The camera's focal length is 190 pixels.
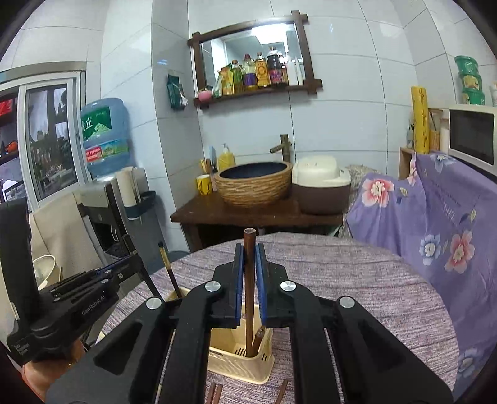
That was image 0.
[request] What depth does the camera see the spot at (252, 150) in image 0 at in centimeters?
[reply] 114.0
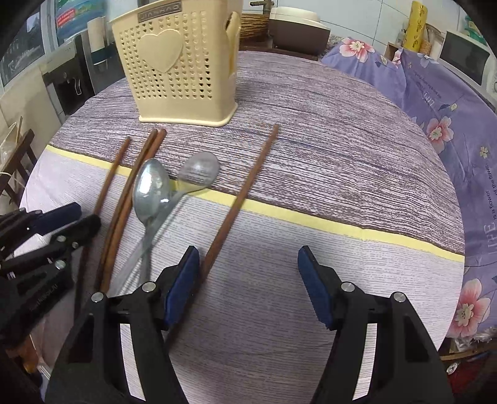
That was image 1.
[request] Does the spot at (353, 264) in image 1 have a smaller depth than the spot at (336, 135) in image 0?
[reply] yes
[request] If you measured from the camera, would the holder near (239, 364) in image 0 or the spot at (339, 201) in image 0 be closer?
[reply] holder near (239, 364) in image 0
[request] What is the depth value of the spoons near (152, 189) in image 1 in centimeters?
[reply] 13.1
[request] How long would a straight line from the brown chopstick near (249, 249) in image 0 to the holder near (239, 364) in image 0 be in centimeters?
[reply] 15.2
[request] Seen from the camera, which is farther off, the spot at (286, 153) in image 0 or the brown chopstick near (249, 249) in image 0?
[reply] spot at (286, 153) in image 0
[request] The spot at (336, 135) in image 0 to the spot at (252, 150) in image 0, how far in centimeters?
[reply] 52.0
